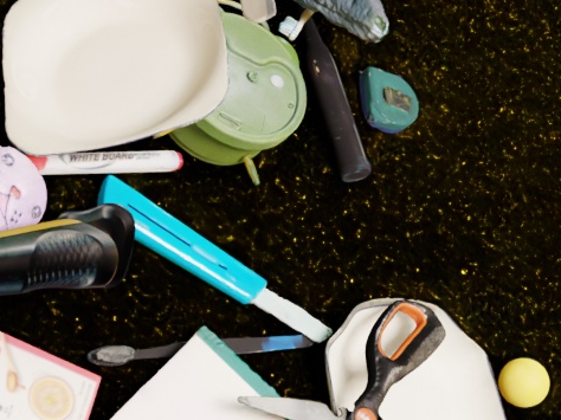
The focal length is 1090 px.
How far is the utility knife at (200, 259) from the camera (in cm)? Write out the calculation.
Edge pixels: (99, 190), (319, 341)
Physical size across the line of sight ~ 19.8 cm
Size in pixels = sqrt((319 - 99)**2 + (341 - 190)**2) = 267 px
Distance from the camera = focal length * physical size / size in pixels = 1090 * 19.8 / 267 = 80.8 cm
